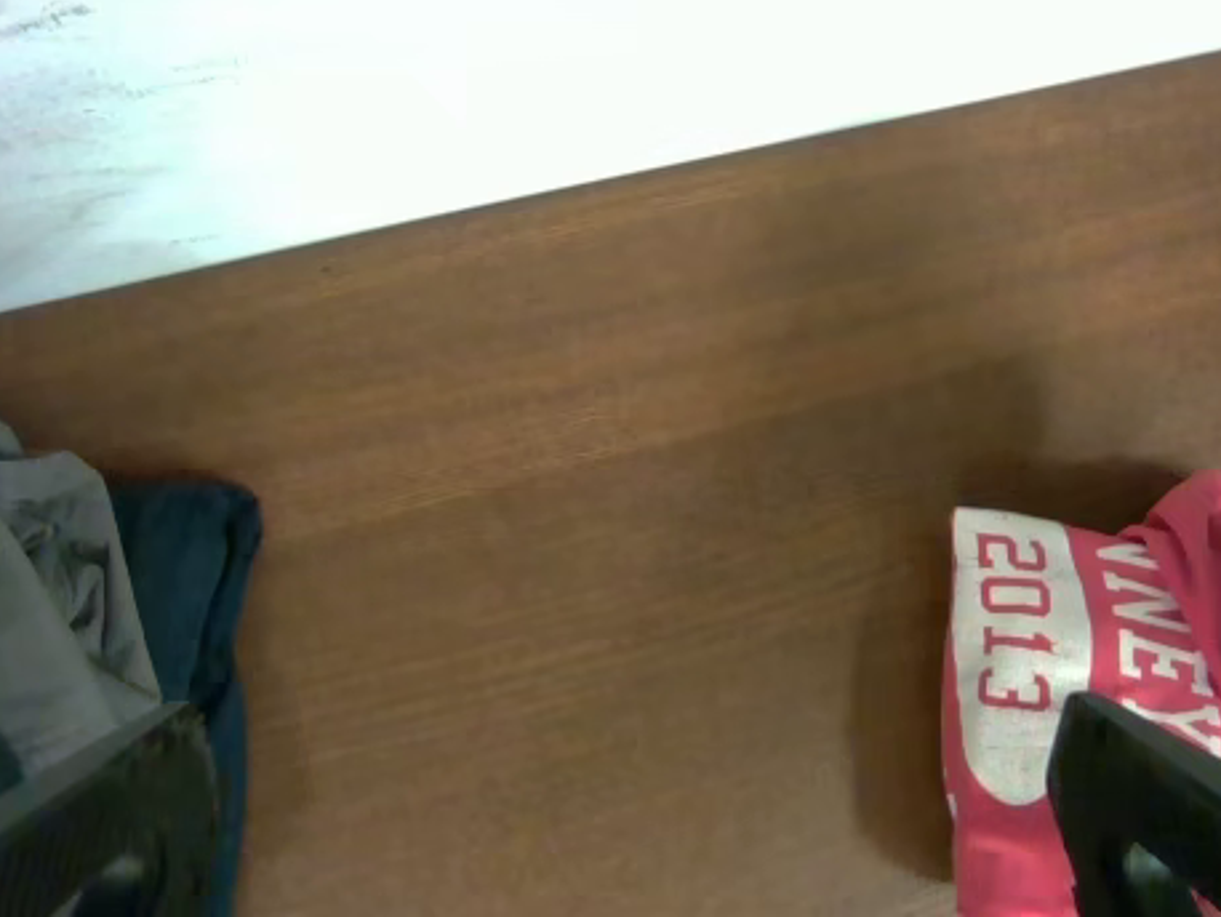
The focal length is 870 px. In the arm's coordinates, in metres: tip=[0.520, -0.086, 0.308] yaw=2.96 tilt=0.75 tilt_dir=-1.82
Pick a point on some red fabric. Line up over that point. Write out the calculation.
Red fabric: at (1102, 611)
Where the gripper would land: (591, 707)
Error right in the picture ≈ 0.217 m
Error up in the picture ≈ 0.041 m
Picture right, in the arm's axes = (cos(yaw), sin(yaw)) = (cos(2.96), sin(2.96)) = (-0.984, 0.181)
Picture up, in the arm's axes = (-sin(yaw), cos(yaw)) = (-0.181, -0.984)
Move = error right · picture right + error up · picture up = 0.217 · (-0.984, 0.181) + 0.041 · (-0.181, -0.984) = (-0.221, -0.001) m
Goal = tip + move = (0.520, -0.086) + (-0.221, -0.001) = (0.299, -0.087) m
Distance to move = √((-0.221)² + (-0.001)²) = 0.221 m
Lined up already (within 0.02 m)? 0.221 ≥ 0.02, so no
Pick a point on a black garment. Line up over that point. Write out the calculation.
Black garment: at (190, 521)
Where the gripper would land: (591, 707)
Error right in the picture ≈ -0.175 m
Error up in the picture ≈ 0.075 m
Picture right, in the arm's axes = (cos(yaw), sin(yaw)) = (cos(2.96), sin(2.96)) = (-0.984, 0.181)
Picture up, in the arm's axes = (-sin(yaw), cos(yaw)) = (-0.181, -0.984)
Move = error right · picture right + error up · picture up = -0.175 · (-0.984, 0.181) + 0.075 · (-0.181, -0.984) = (0.159, -0.105) m
Goal = tip + move = (0.520, -0.086) + (0.159, -0.105) = (0.679, -0.191) m
Distance to move = √(0.159² + (-0.105)²) = 0.191 m
Lined up already (within 0.02 m)? 0.191 ≥ 0.02, so no
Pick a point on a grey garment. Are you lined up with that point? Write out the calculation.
Grey garment: at (1, 638)
Where the gripper would land: (591, 707)
Error right in the picture ≈ -0.209 m
Error up in the picture ≈ 0.022 m
Picture right, in the arm's axes = (cos(yaw), sin(yaw)) = (cos(2.96), sin(2.96)) = (-0.984, 0.181)
Picture up, in the arm's axes = (-sin(yaw), cos(yaw)) = (-0.181, -0.984)
Move = error right · picture right + error up · picture up = -0.209 · (-0.984, 0.181) + 0.022 · (-0.181, -0.984) = (0.202, -0.059) m
Goal = tip + move = (0.520, -0.086) + (0.202, -0.059) = (0.722, -0.145) m
Distance to move = √(0.202² + (-0.059)²) = 0.210 m
Lined up (within 0.02 m)? 0.210 ≥ 0.02, so no
